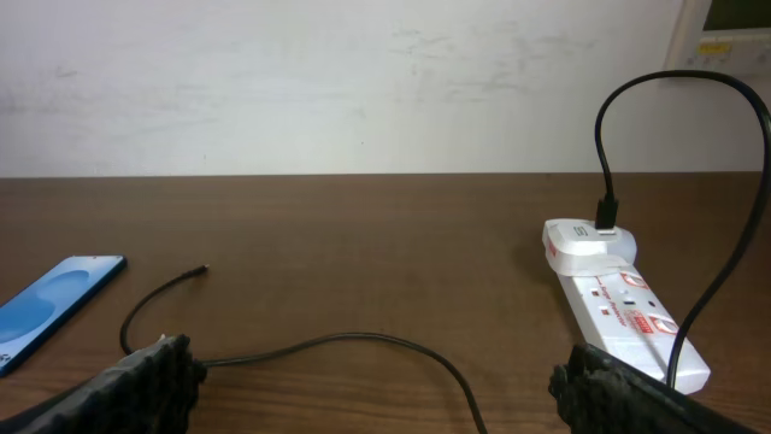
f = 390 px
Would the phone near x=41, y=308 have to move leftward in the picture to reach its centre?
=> no
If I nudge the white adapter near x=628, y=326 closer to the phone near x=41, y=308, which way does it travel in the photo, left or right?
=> left
